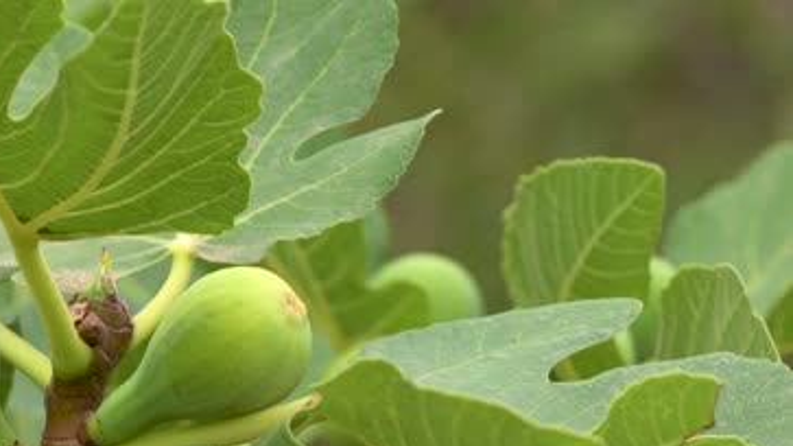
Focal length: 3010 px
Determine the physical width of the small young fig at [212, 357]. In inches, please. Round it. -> 1
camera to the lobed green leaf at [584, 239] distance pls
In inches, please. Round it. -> 26
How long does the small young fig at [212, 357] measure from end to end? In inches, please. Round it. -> 2
